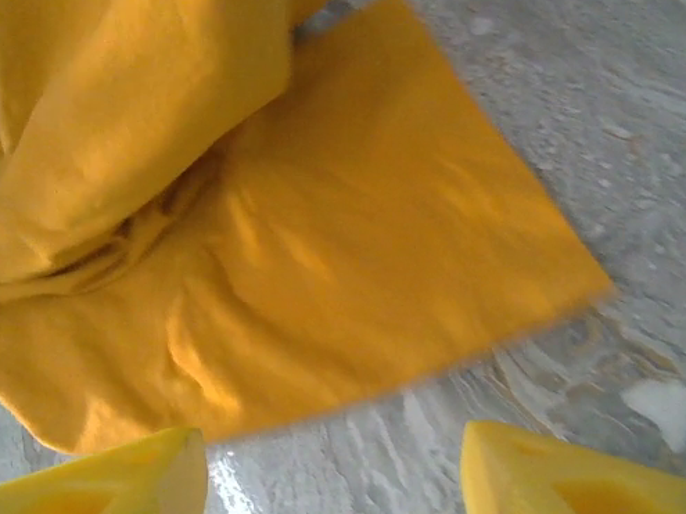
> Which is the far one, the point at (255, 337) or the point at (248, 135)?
The point at (248, 135).
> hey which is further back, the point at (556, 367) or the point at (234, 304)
The point at (234, 304).
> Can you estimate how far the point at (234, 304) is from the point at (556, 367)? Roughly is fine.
Around 13 cm.
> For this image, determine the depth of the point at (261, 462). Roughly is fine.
Around 21 cm.
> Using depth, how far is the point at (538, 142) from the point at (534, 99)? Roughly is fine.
Around 2 cm.
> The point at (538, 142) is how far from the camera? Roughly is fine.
Around 22 cm.
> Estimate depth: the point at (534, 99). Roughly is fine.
Around 23 cm.
